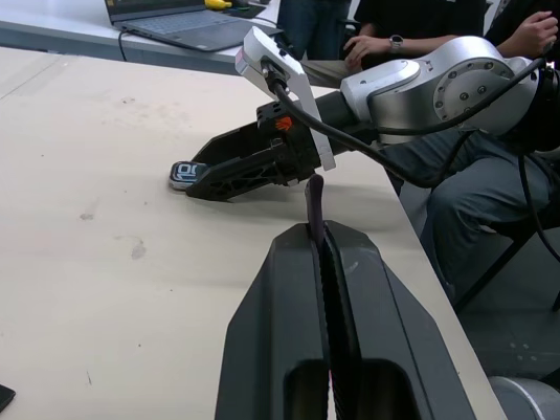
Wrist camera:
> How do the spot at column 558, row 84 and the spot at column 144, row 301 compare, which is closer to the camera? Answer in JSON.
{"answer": "spot at column 144, row 301"}
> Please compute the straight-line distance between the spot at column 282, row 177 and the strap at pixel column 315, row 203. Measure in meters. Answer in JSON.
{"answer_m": 0.216}
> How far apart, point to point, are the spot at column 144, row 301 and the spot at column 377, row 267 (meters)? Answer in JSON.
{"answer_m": 0.191}
